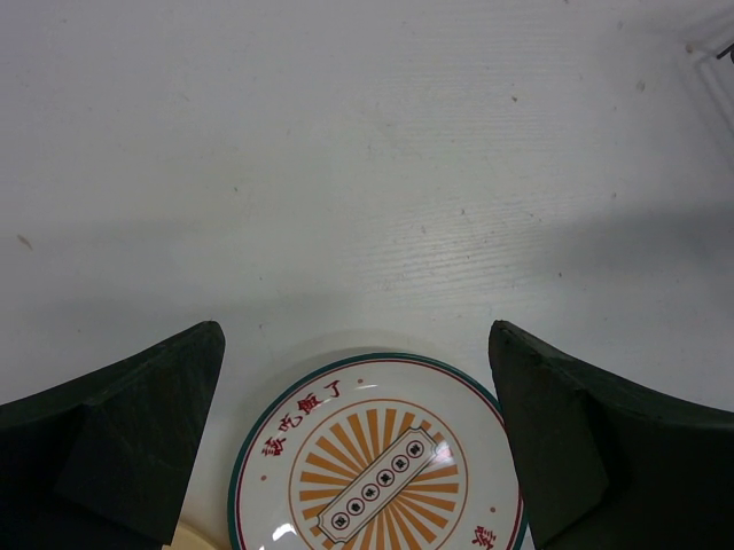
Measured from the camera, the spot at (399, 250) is 0.306 m away.
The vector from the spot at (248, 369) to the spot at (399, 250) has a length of 0.129 m.
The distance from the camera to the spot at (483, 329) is 0.314 m.
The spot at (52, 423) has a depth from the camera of 0.070 m.
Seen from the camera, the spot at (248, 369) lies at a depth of 0.296 m.
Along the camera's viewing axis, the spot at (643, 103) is 0.322 m out.
